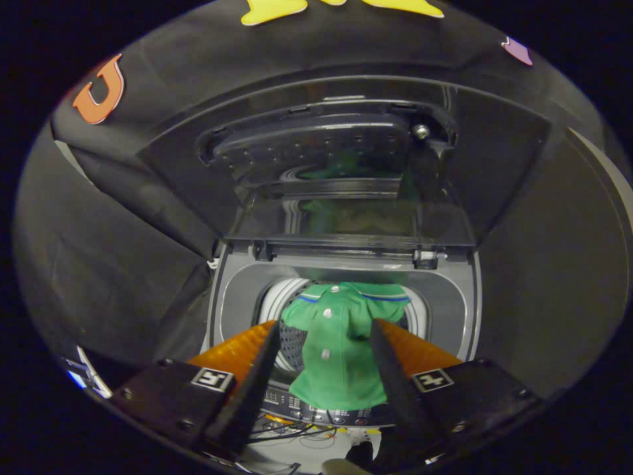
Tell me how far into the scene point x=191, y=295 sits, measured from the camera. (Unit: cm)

106.1 cm

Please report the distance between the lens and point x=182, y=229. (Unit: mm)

847 mm

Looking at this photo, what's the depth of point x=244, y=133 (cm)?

12.0 cm

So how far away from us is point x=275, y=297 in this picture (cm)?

32.7 cm

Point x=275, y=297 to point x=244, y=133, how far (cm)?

28.1 cm

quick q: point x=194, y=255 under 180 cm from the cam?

Yes

